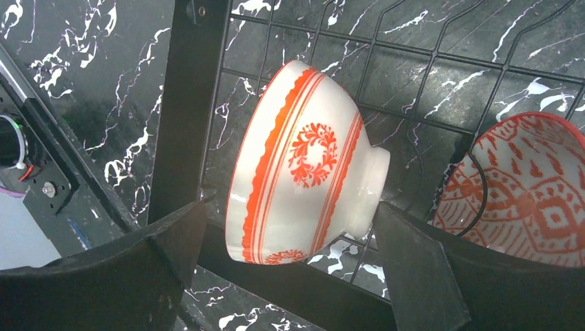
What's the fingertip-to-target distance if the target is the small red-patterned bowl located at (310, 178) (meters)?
approximately 0.038 meters
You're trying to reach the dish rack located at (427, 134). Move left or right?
right
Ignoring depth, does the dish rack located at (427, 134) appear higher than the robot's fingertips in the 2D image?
yes
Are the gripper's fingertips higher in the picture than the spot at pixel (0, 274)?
yes
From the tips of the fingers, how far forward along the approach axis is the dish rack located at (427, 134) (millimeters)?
approximately 60 millimeters
